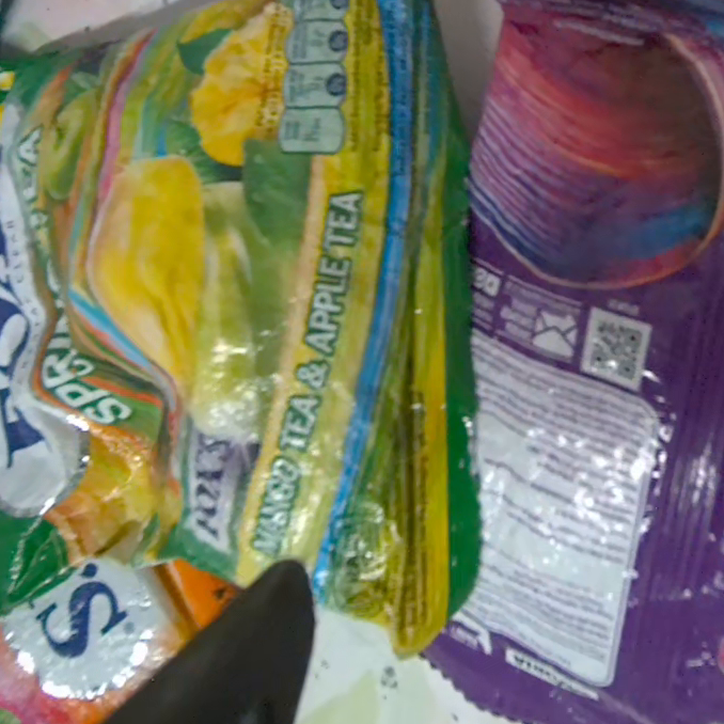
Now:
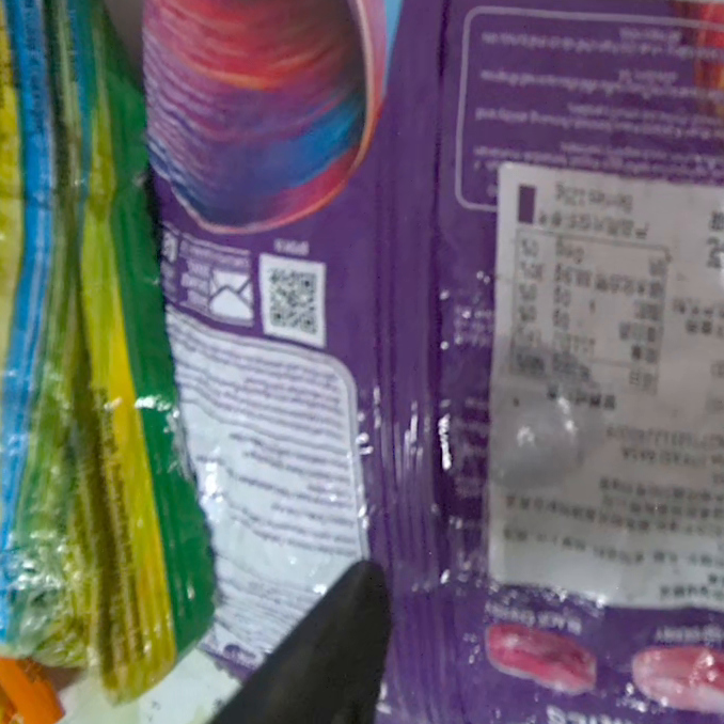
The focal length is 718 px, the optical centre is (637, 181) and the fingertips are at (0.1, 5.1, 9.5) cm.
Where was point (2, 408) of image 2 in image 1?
[354, 398]
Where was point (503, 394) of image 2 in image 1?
out of view
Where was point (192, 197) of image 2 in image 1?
[527, 248]
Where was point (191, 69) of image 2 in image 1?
[549, 148]
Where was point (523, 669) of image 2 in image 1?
out of view
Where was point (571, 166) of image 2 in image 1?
out of view
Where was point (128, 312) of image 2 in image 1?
[447, 331]
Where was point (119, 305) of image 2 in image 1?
[442, 325]
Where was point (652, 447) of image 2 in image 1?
out of view
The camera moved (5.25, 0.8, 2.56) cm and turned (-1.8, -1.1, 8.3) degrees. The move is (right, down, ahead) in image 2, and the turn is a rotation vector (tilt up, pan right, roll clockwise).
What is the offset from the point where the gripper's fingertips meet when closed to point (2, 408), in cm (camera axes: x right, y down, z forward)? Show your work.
Same point in image 1: (354, 398)
Lens distortion: small
Corrected for the turn = (354, 398) rotated by (1.8, 1.1, -8.3) degrees = (404, 409)
Disparity in x = 404 - 2 = 402 px
Pixels from centre = 404 - 637 = -233 px
Depth = (focal length * move right - pixels from centre * move ahead) / disparity = (718 * 5.25 - (-233) * 2.56) / 402 = (3769.5 - (-596.48)) / 402 = 4365.98 / 402 = 10.9 cm
Right of the camera ≈ -9.7 cm
Down from the camera ≈ 3.2 cm
Offset = (right, down, depth) - fingertips = (-9.7, 3.2, 10.9) - (0.1, 5.1, 9.5) = (-9.8, -1.9, 1.4) cm
Between the fingers? no
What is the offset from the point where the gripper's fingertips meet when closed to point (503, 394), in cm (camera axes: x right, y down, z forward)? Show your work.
Same point in image 1: out of view, so can't triangulate
Depth by eye ≈ 9.9 cm
Right of the camera ≈ -1.8 cm
Down from the camera ≈ 2.7 cm
Offset = (right, down, depth) - fingertips = (-1.8, 2.7, 9.9) - (0.1, 5.1, 9.5) = (-1.9, -2.4, 0.4) cm
Between the fingers? no
